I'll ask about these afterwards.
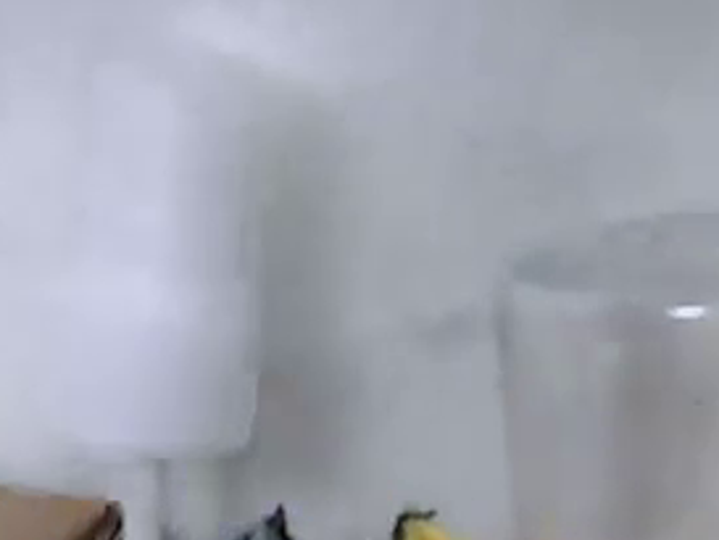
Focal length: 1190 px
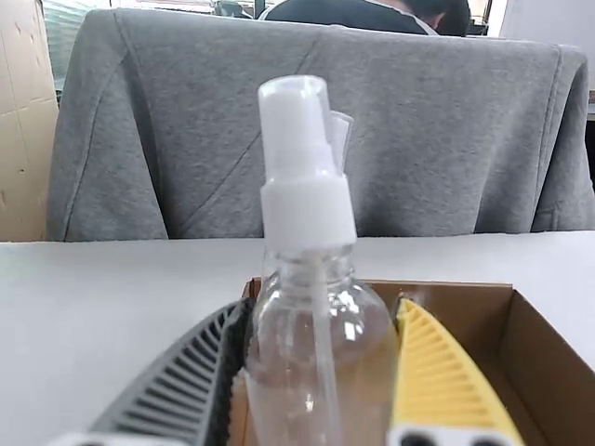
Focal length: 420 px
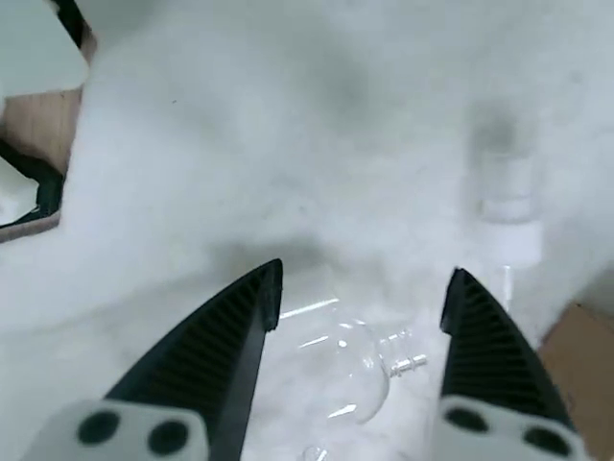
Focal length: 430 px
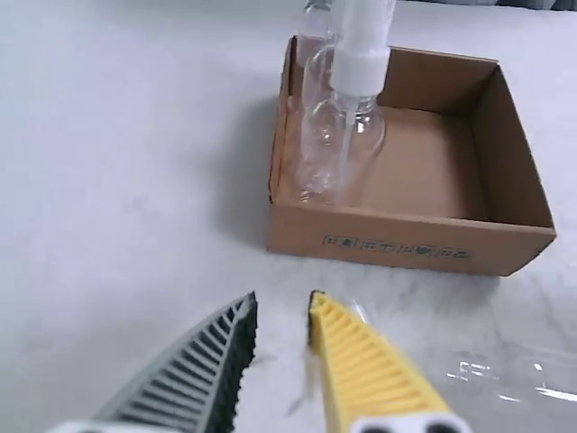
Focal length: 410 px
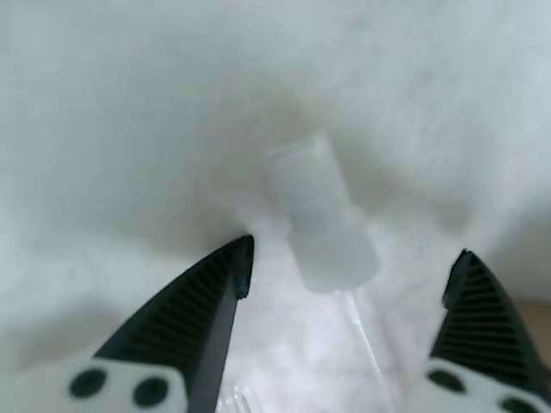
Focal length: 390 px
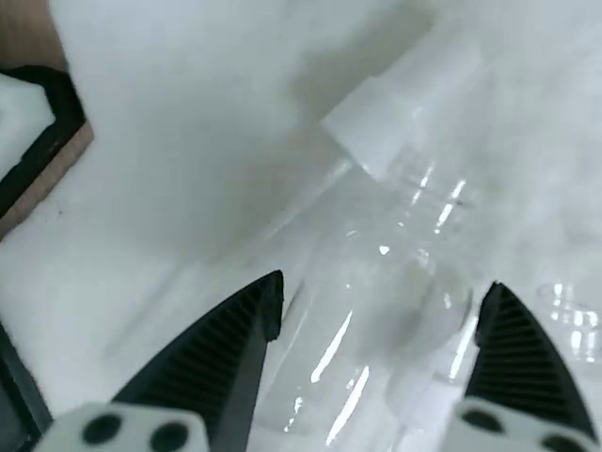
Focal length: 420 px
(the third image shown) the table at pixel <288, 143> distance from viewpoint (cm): 15.3
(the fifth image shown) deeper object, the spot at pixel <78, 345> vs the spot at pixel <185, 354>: spot at pixel <78, 345>
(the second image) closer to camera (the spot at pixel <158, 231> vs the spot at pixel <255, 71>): spot at pixel <255, 71>
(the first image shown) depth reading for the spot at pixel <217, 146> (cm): 14.6
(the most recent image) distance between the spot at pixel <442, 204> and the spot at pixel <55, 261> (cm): 13.1
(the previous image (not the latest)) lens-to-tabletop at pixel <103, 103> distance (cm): 10.4
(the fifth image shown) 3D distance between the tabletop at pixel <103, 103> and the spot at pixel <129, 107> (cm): 0.7
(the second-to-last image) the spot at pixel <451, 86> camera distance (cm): 11.3
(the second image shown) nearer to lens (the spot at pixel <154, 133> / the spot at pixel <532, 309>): spot at pixel <532, 309>
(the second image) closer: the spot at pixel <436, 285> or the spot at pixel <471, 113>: spot at pixel <436, 285>
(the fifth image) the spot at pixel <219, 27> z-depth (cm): 10.2
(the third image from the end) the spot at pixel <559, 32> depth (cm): 42.3
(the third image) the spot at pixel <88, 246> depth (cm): 15.5
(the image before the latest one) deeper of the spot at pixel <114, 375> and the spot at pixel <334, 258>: spot at pixel <334, 258>
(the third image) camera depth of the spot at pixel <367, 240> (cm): 16.5
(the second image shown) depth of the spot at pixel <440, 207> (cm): 42.9
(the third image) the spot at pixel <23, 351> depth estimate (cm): 16.7
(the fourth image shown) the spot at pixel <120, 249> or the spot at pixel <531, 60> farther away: spot at pixel <531, 60>
